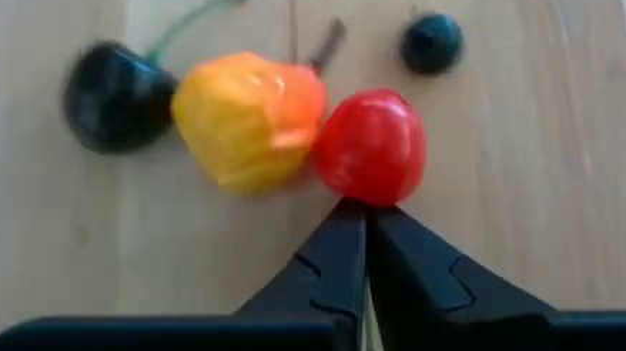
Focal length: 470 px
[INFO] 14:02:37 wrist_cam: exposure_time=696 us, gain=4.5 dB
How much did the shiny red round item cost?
Can't tell from the photo.
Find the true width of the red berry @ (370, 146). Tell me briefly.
Approximately 0.025 meters.
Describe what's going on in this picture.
A black gripper reaches in from the bottom, with its tips at a shiny red, round fruit-like object. Beside it is a yellow and orange fruit-like object with a dark stem, and a dark round one with a green stem is at the left. A small dark, berry-like object sits near the top right, all on a light wooden surface.
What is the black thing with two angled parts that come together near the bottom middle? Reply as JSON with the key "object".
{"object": "gripper"}
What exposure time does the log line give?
696 us
